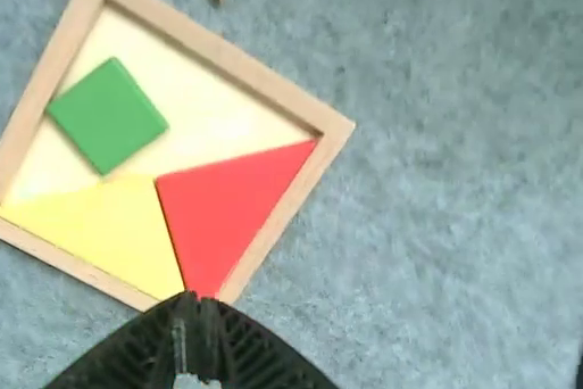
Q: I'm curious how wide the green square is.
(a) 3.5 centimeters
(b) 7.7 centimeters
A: (a) 3.5 centimeters
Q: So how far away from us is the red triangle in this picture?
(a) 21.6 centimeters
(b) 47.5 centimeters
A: (a) 21.6 centimeters
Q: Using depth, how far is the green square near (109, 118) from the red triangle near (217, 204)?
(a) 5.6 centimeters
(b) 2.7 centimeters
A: (a) 5.6 centimeters
